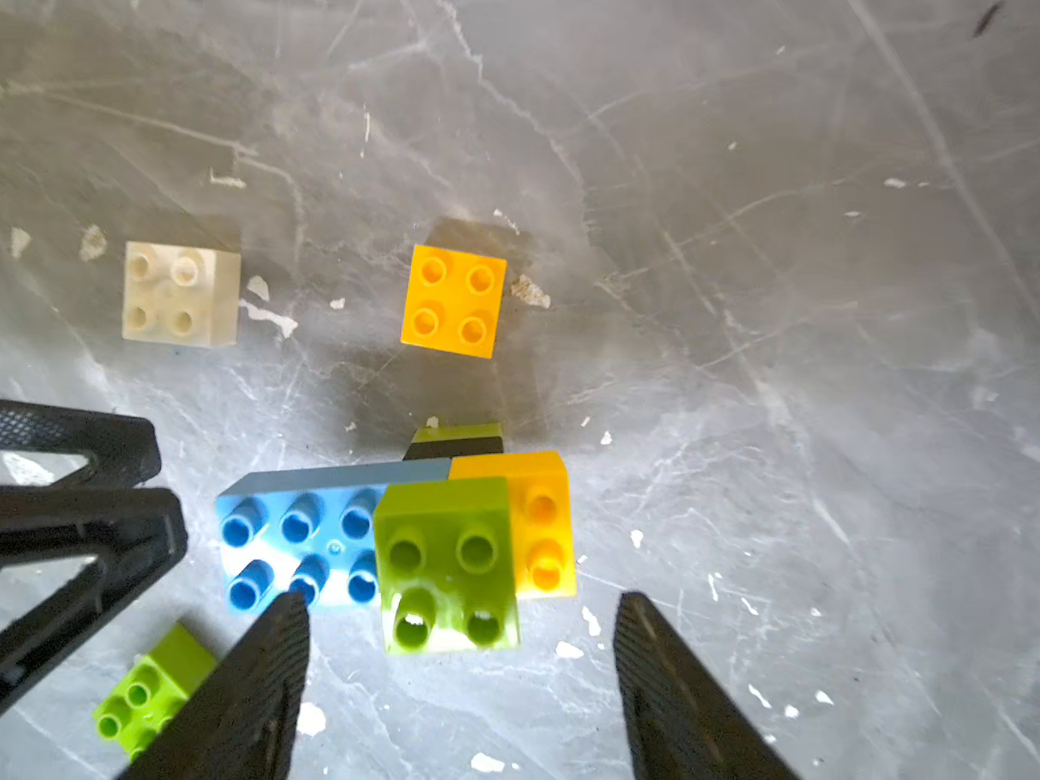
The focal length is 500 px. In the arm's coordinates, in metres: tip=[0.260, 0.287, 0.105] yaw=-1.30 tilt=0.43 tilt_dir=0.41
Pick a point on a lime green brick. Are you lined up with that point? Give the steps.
Lime green brick: pixel (442, 524)
Where the gripper would land: (462, 569)
Offset right in the image ≈ -0.005 m
Offset up in the image ≈ 0.010 m
Image right, in the arm's axes = (cos(yaw), sin(yaw)) = (cos(-1.30), sin(-1.30)) = (0.267, -0.964)
Image up, in the arm's axes = (-sin(yaw), cos(yaw)) = (0.964, 0.267)
Move = offset right × image right + offset up × image up = -0.005 × (0.267, -0.964) + 0.010 × (0.964, 0.267) = (0.008, 0.007) m
New position = tip + move = (0.260, 0.287) + (0.008, 0.007) = (0.268, 0.294) m
Length of the move = √(0.008² + 0.007²) = 0.011 m
Lined up (within 0.02 m)? 0.011 < 0.02, so yes
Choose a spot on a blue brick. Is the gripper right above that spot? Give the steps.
Blue brick: pixel (296, 518)
Where the gripper would land: (462, 569)
Offset right in the image ≈ -0.046 m
Offset up in the image ≈ 0.001 m
Image right, in the arm's axes = (cos(yaw), sin(yaw)) = (cos(-1.30), sin(-1.30)) = (0.267, -0.964)
Image up, in the arm's axes = (-sin(yaw), cos(yaw)) = (0.964, 0.267)
Move = offset right × image right + offset up × image up = -0.046 × (0.267, -0.964) + 0.001 × (0.964, 0.267) = (-0.011, 0.045) m
New position = tip + move = (0.260, 0.287) + (-0.011, 0.045) = (0.249, 0.332) m
Length of the move = √((-0.011)² + 0.045²) = 0.046 m
Lined up (within 0.02 m)? 0.046 ≥ 0.02, so no
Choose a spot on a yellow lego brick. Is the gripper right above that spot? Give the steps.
Yellow lego brick: pixel (457, 282)
Where the gripper would land: (462, 569)
Offset right in the image ≈ -0.005 m
Offset up in the image ≈ 0.064 m
Image right, in the arm's axes = (cos(yaw), sin(yaw)) = (cos(-1.30), sin(-1.30)) = (0.267, -0.964)
Image up, in the arm's axes = (-sin(yaw), cos(yaw)) = (0.964, 0.267)
Move = offset right × image right + offset up × image up = -0.005 × (0.267, -0.964) + 0.064 × (0.964, 0.267) = (0.060, 0.022) m
New position = tip + move = (0.260, 0.287) + (0.060, 0.022) = (0.320, 0.309) m
Length of the move = √(0.060² + 0.022²) = 0.064 m
Lined up (within 0.02 m)? 0.064 ≥ 0.02, so no
